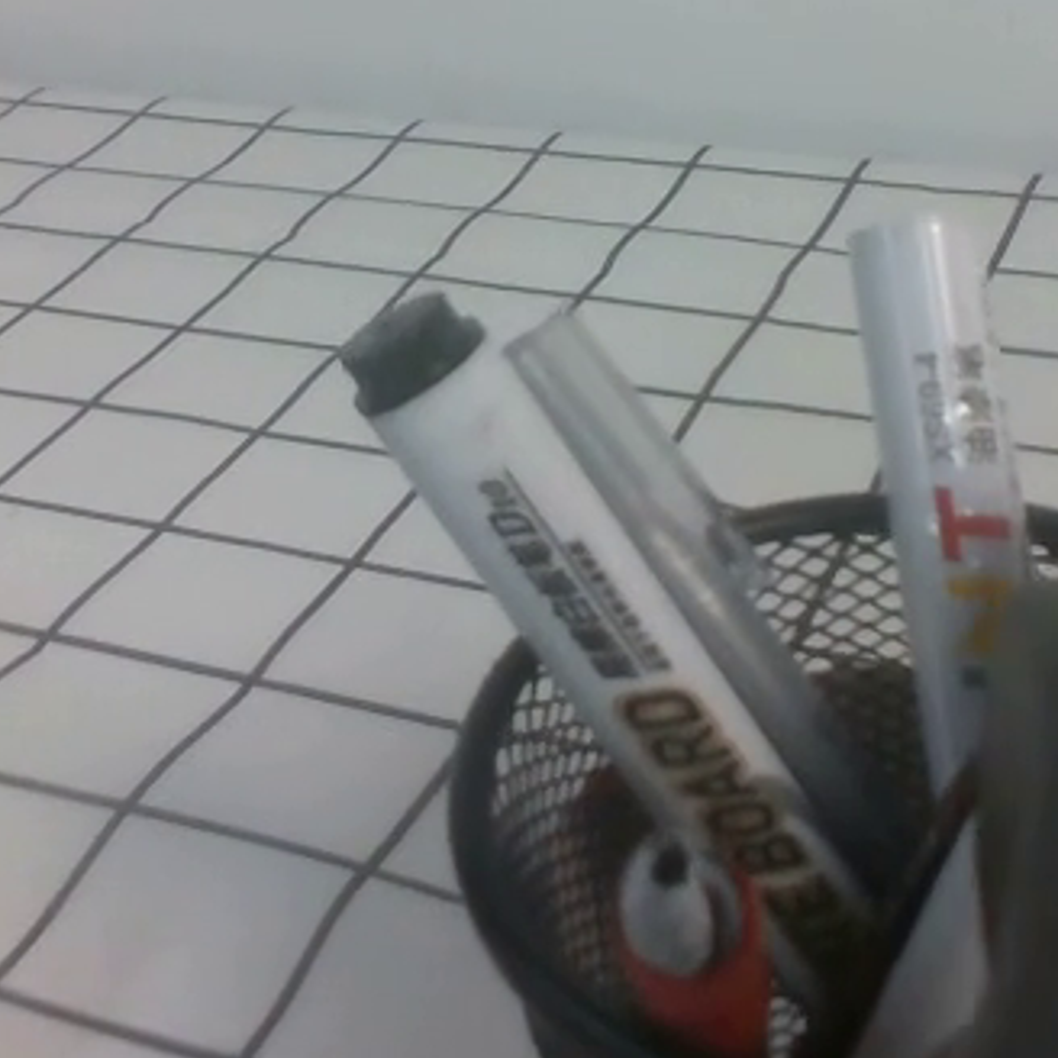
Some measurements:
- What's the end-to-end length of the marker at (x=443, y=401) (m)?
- approximately 0.088 metres
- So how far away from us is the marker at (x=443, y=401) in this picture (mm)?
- approximately 195 millimetres
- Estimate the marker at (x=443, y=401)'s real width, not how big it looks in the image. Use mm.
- approximately 15 millimetres
